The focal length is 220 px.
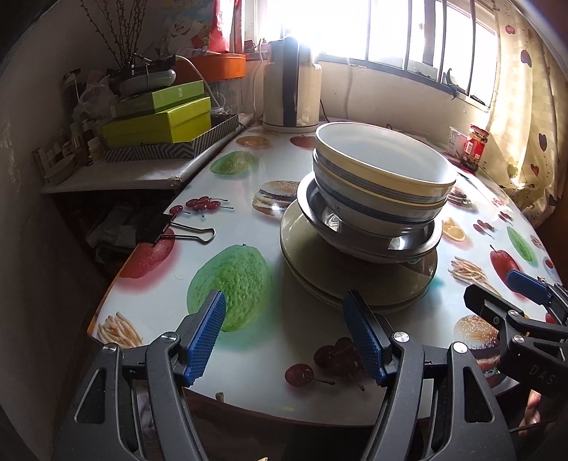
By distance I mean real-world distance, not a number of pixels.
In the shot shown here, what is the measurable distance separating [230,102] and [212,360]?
0.689 m

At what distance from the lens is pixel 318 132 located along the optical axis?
0.145m

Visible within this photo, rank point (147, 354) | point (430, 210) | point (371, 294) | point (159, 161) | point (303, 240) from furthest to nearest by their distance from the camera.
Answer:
1. point (159, 161)
2. point (303, 240)
3. point (371, 294)
4. point (430, 210)
5. point (147, 354)

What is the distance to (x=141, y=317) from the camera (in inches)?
5.98

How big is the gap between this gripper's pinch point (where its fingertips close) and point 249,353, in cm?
5.5

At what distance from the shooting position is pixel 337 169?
120 mm

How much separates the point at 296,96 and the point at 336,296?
1.305ft

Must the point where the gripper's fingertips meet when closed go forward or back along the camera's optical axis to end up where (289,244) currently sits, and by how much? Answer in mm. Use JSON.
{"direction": "forward", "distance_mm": 43}

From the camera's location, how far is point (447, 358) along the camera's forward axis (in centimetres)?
5.7

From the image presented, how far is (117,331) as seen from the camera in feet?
0.443

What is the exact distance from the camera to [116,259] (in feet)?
2.161

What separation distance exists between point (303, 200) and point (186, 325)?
11.9cm

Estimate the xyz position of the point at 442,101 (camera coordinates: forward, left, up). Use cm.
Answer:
(50.1, -57.3, 48.6)

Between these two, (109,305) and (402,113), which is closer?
(109,305)

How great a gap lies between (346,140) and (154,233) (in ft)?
0.751

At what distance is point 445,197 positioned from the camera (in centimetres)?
11.1

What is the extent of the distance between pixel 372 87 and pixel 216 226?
0.688 meters

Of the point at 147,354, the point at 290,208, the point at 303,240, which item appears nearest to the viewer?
the point at 147,354

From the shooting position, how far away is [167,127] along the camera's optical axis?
34.1 centimetres

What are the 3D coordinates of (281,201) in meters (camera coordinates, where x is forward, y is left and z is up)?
(0.271, 0.001, 0.046)

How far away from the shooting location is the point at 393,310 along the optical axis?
13.8 cm

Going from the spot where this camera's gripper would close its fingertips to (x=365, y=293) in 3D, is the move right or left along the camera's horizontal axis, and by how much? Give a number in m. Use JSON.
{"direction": "right", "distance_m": 0.058}

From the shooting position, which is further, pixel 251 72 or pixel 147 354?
pixel 251 72

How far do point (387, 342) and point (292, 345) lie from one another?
0.091 meters

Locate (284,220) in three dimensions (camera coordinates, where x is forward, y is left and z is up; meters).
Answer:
(0.196, -0.002, 0.016)

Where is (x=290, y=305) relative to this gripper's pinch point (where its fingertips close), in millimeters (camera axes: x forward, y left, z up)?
(40, -7, -20)

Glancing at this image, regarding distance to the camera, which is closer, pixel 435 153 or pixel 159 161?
pixel 435 153
